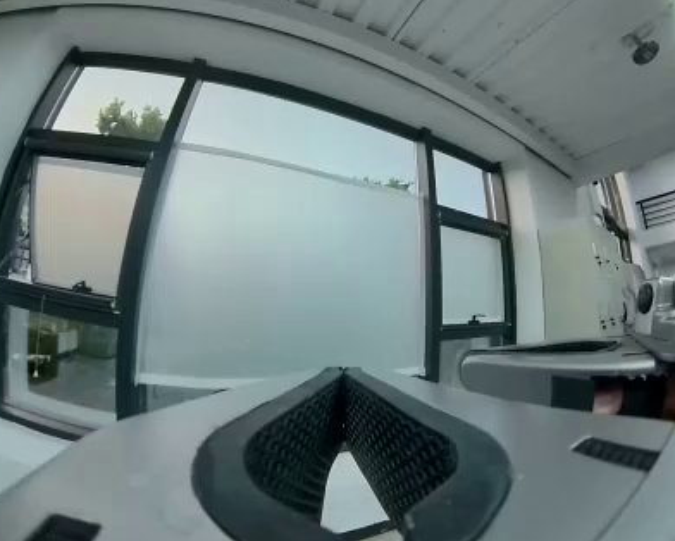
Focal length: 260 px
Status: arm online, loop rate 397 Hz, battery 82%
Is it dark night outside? No, it's light outside.
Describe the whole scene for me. The view looks out over a grey surface with black ribbed gripper fingers in front, towards a large dark-framed window with frosted panes. Treetops and pale sky show through the clear glass at the top. On the right there are white walls and grey and white equipment, under a white ribbed ceiling.
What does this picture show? It shows a wide-angle view of a room with a big, partly frosted window and a black ribbed gripper in the foreground.
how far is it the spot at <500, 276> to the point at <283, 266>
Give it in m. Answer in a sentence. The direct distance between the spot at <500, 276> and the point at <283, 266> works out to 1.79 meters.
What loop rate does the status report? The loop rate is 397 Hz.
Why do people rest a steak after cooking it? Resting lets the juices settle back through the meat, so less runs out when it's cut.
